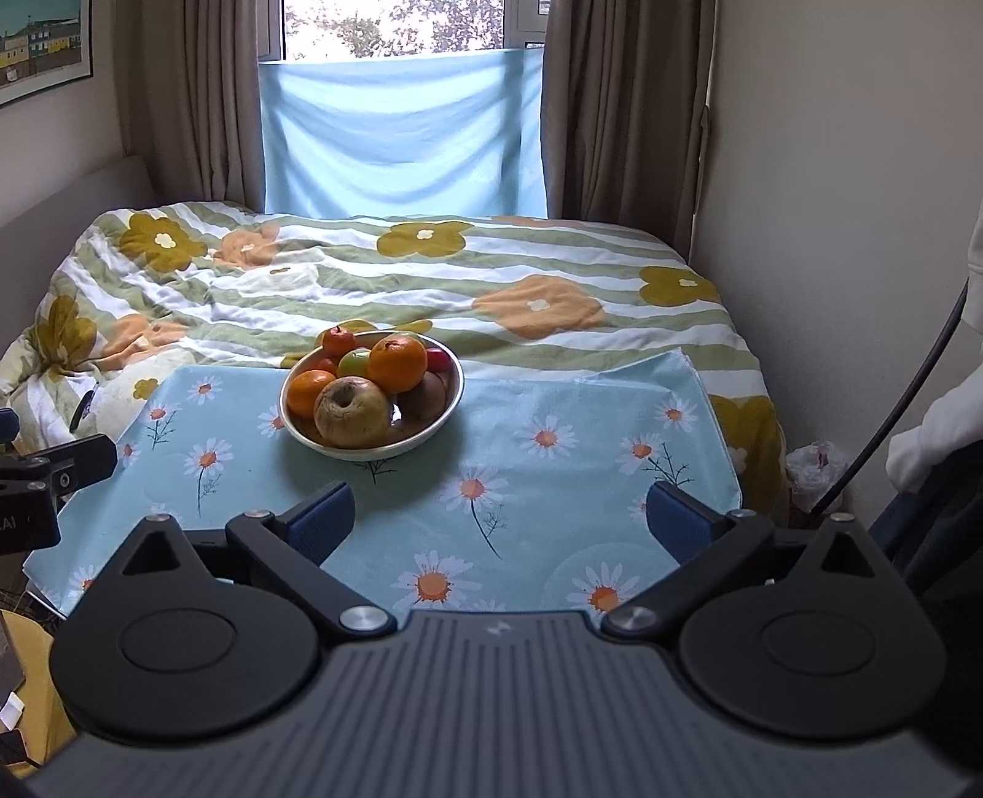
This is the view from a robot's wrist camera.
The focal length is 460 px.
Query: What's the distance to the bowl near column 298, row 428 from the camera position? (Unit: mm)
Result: 420
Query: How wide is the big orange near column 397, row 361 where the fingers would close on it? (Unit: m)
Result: 0.057
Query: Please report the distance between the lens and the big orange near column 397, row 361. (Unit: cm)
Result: 43.3
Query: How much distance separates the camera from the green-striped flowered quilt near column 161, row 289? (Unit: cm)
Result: 103.1
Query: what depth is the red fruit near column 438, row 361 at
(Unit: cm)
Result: 49.5
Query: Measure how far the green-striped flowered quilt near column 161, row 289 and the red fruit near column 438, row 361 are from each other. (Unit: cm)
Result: 106.0
